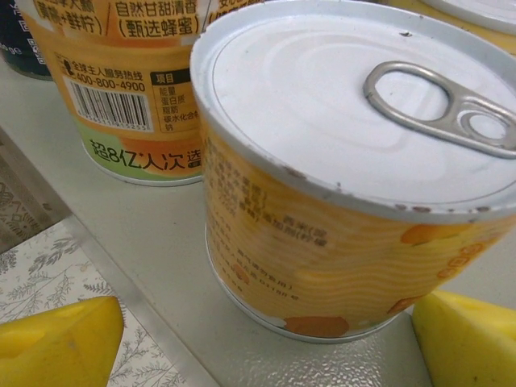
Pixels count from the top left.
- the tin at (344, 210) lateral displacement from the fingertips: Right by 1.0 cm.
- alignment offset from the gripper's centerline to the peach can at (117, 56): Left by 3.9 cm, up by 6.9 cm.
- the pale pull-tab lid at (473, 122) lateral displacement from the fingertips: Right by 3.7 cm.
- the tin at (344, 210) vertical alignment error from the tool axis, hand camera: Up by 5.0 cm.
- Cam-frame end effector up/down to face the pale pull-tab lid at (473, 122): Up.
